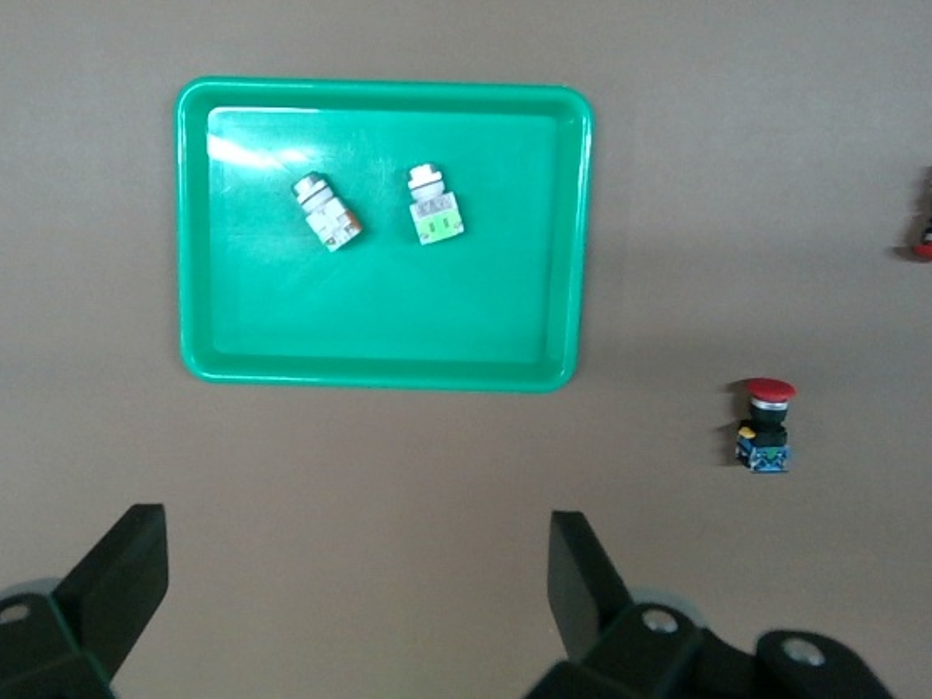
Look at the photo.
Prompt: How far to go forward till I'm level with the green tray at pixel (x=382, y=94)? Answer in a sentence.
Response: Measured along the approach axis, the fingertips are short of the green tray at pixel (x=382, y=94) by 37.8 cm.

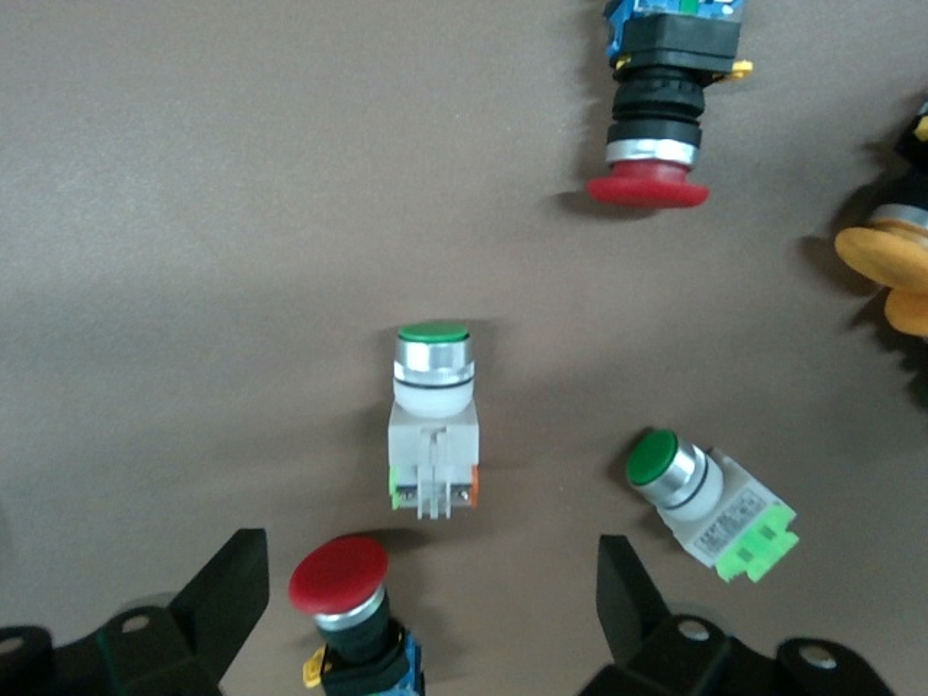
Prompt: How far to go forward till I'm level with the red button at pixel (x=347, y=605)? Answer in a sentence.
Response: Measured along the approach axis, the fingertips are short of the red button at pixel (x=347, y=605) by 3.5 cm.

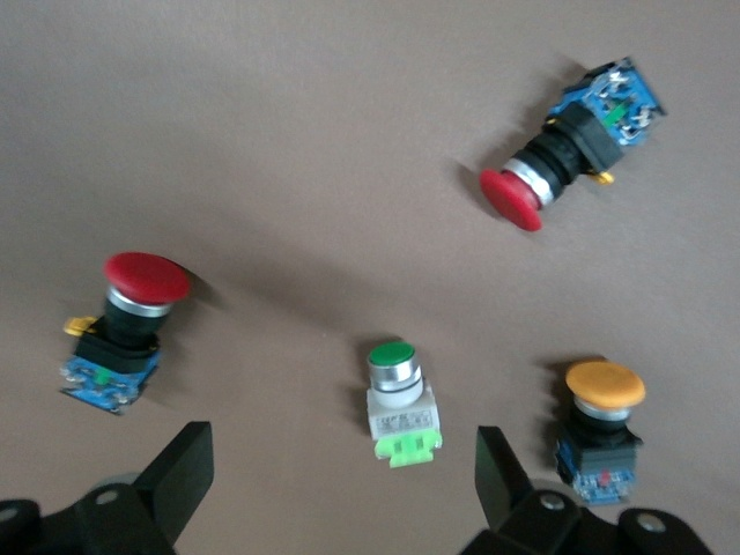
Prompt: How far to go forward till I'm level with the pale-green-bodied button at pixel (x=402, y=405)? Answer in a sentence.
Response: Measured along the approach axis, the fingertips are short of the pale-green-bodied button at pixel (x=402, y=405) by 6.9 cm.

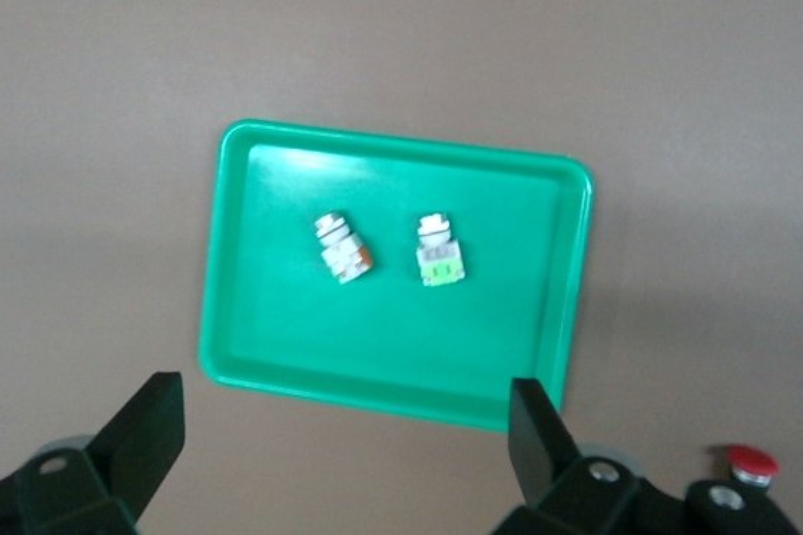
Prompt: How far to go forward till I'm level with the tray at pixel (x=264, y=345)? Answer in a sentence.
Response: Measured along the approach axis, the fingertips are short of the tray at pixel (x=264, y=345) by 37.0 cm.

